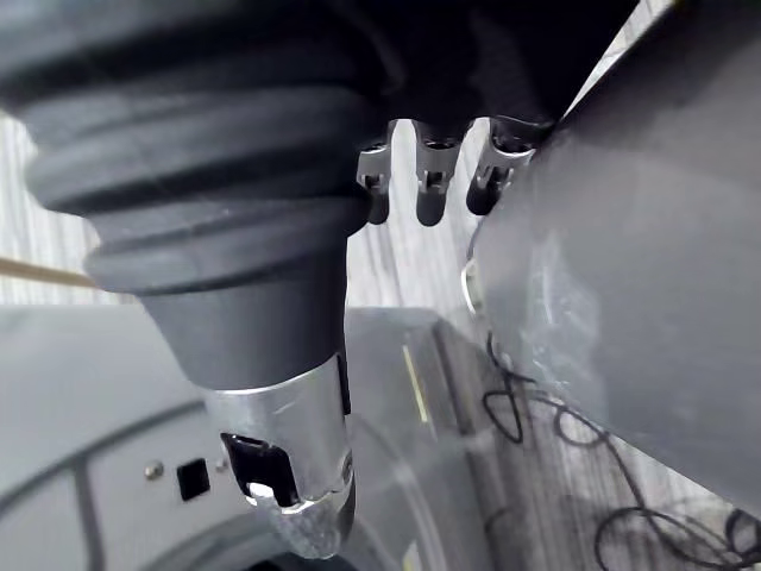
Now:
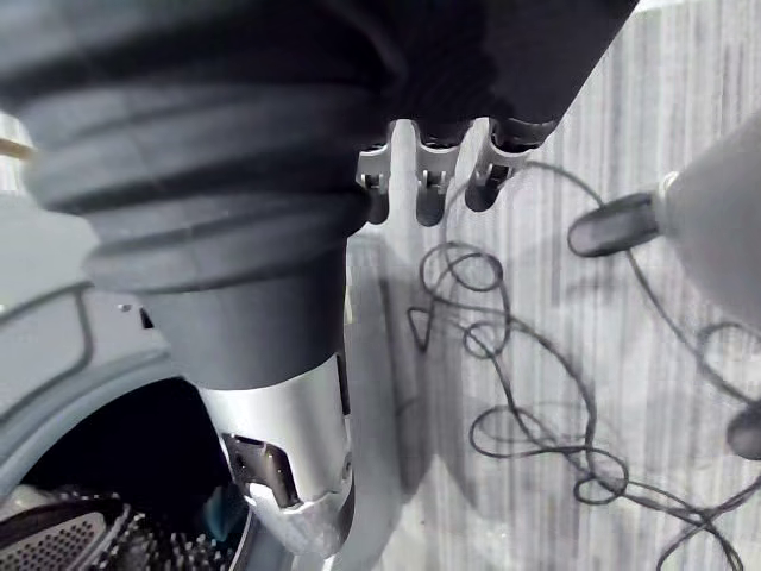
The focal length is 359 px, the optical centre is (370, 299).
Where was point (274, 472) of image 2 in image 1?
on the gripper
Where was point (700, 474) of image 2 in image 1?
out of view
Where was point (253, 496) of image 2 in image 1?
on the gripper
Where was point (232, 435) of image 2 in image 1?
on the gripper
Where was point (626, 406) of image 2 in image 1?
out of view
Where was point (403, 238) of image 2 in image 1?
[460, 308]
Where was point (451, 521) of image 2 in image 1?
out of view
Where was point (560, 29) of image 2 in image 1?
on the gripper
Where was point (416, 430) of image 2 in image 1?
[515, 551]
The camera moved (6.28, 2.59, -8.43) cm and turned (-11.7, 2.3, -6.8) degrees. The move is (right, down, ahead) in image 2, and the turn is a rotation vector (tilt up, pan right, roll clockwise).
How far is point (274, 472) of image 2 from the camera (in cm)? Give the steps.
Match in image 1: it moves with the camera, so can't triangulate
Depth ≈ 7.4 cm
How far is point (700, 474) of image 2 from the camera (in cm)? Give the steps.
Match in image 1: out of view, so can't triangulate
Depth ≈ 49.8 cm
